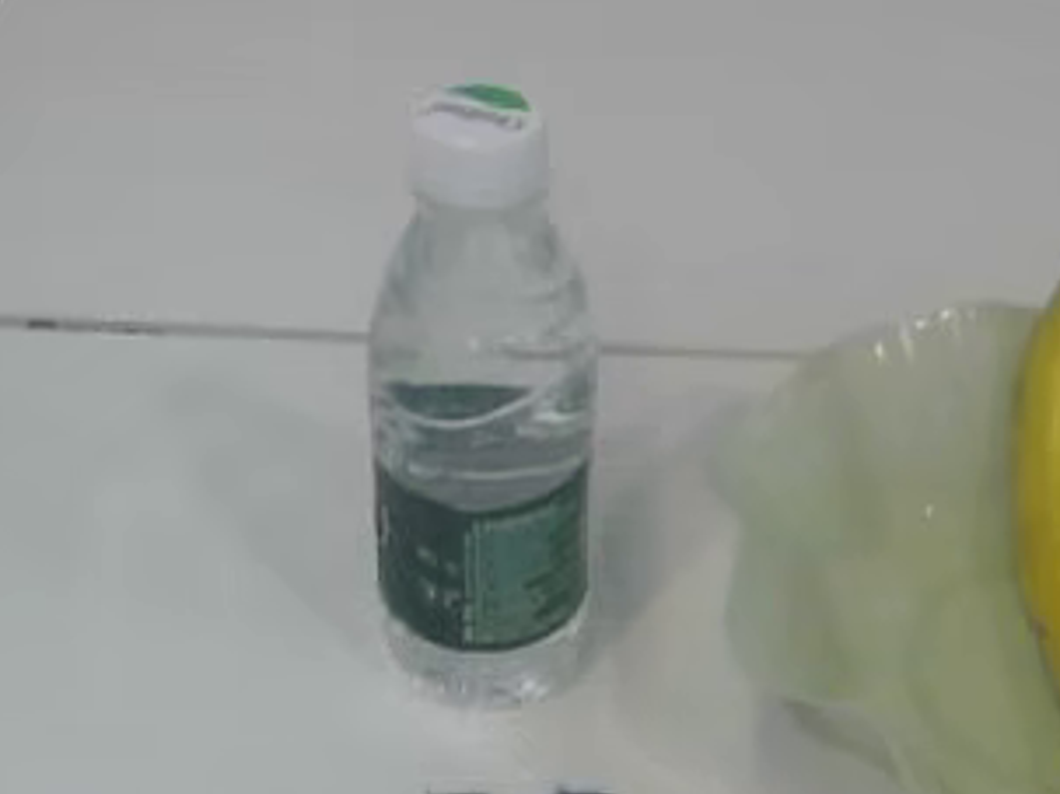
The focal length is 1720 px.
More than 20 mm wide: is that true of the bottle? (Y/N)
Y.
Report the depth value at the bottle. In mm, please.
The camera is 412 mm from the bottle.
